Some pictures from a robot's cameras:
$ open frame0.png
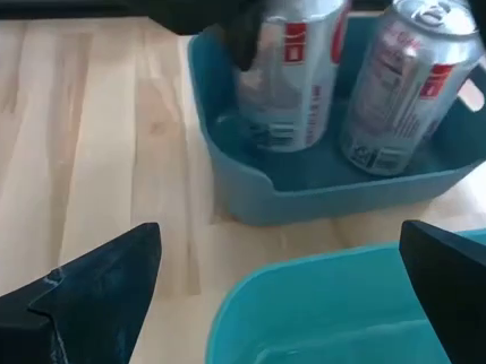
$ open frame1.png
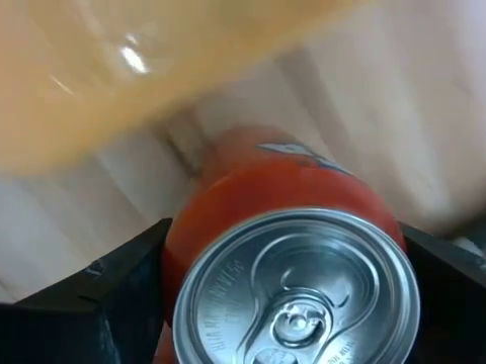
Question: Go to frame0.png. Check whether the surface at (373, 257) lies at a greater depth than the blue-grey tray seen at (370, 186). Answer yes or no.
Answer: no

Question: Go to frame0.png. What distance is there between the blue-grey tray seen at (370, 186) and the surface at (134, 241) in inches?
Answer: Roughly 6.7 inches.

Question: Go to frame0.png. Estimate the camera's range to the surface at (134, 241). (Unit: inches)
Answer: Approximately 3.6 inches.

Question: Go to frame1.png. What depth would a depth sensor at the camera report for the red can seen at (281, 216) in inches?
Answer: Depth: 2.7 inches.

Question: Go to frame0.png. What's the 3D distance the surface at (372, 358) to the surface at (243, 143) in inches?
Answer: Straight line: 7.1 inches.

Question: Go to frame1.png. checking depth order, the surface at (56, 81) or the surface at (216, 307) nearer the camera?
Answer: the surface at (216, 307)

